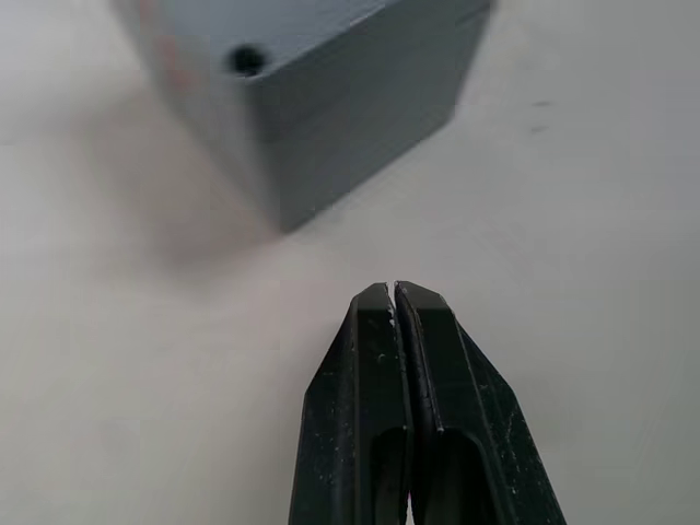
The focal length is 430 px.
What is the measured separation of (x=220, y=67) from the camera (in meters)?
0.074

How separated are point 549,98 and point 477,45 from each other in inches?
1.68

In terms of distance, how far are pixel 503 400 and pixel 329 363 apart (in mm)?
27

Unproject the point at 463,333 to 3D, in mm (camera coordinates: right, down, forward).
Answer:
(19, 12, 71)

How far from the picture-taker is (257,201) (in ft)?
0.392

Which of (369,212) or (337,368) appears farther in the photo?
(369,212)

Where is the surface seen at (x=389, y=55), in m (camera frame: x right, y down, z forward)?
(0.008, -0.043, 0.090)

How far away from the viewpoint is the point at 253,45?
0.075 m

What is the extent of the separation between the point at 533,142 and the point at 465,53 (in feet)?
0.130

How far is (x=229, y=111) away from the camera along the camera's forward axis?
0.086 m

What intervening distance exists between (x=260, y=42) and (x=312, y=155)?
3.0 cm

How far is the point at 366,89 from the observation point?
0.306 ft

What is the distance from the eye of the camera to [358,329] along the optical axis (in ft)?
0.238

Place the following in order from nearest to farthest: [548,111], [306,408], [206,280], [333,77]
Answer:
[306,408] < [333,77] < [206,280] < [548,111]

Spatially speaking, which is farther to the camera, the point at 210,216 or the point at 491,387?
the point at 210,216

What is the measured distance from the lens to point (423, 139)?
0.437 ft

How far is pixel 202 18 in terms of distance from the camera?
0.078 m

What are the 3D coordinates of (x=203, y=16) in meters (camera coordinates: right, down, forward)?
(-0.027, -0.045, 0.078)

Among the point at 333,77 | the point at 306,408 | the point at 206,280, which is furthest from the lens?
the point at 206,280

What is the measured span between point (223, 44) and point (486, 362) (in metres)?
0.070

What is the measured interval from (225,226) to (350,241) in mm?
35

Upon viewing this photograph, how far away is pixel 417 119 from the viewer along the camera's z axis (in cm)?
12.1

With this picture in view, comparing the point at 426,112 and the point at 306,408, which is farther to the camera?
the point at 426,112
